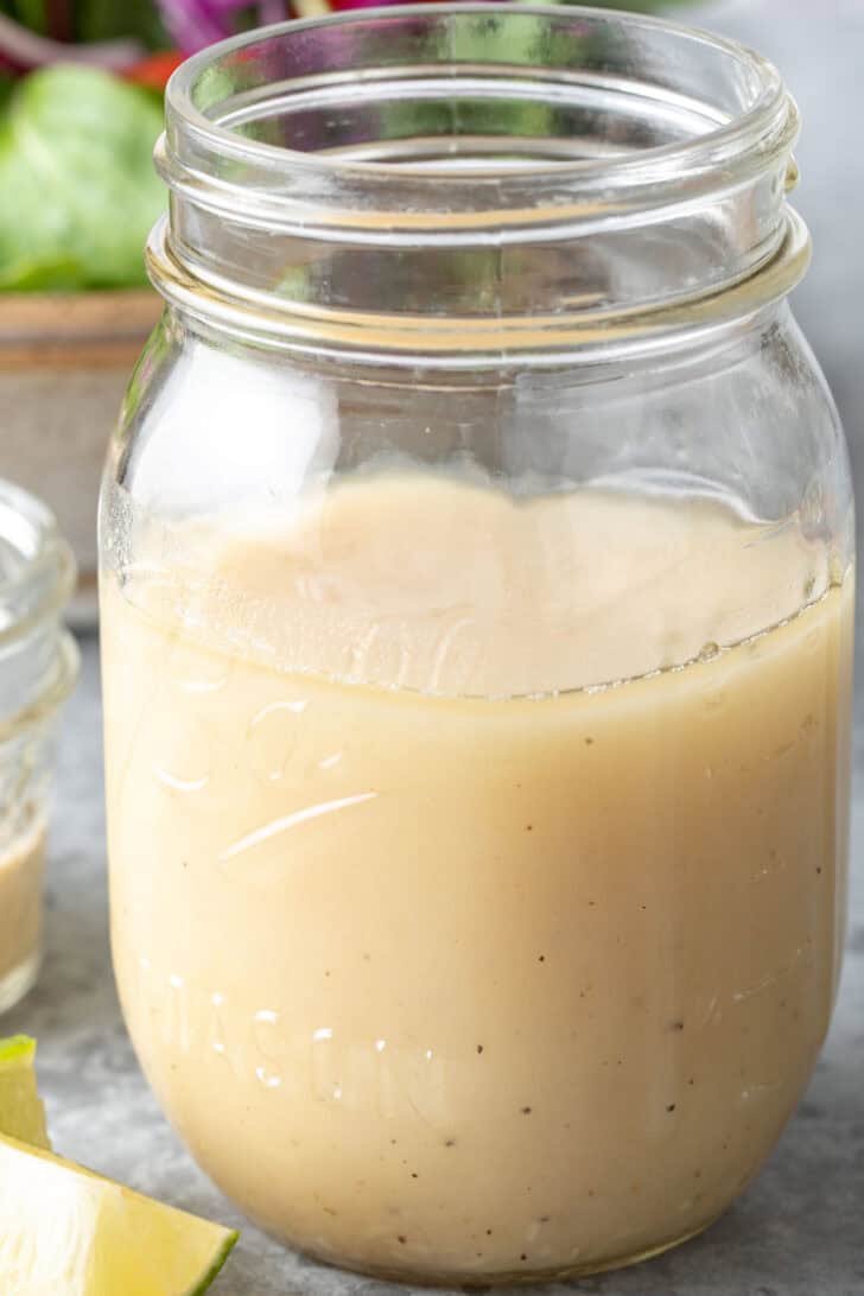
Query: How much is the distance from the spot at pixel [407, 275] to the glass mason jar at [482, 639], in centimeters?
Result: The actual distance between the spot at pixel [407, 275] and the glass mason jar at [482, 639] is close to 3.8 cm.
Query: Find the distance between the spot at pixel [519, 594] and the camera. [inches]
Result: The depth of the spot at pixel [519, 594] is 13.4 in.
